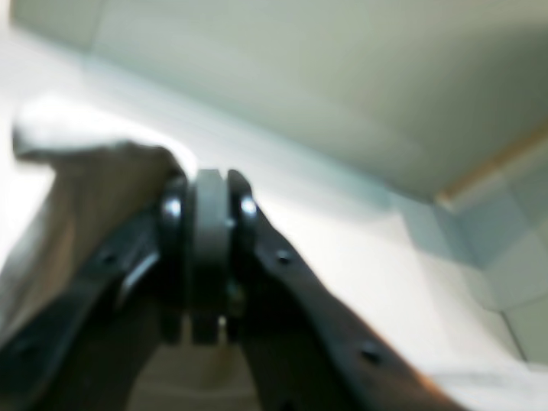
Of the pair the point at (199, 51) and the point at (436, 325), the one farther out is the point at (436, 325).
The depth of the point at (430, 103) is 0.642 metres.
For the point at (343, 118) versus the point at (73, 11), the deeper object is the point at (343, 118).
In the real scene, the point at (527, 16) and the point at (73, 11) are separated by 0.545 metres, point to point.
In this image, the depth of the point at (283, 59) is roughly 0.566 metres.
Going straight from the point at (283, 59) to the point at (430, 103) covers 0.224 metres.
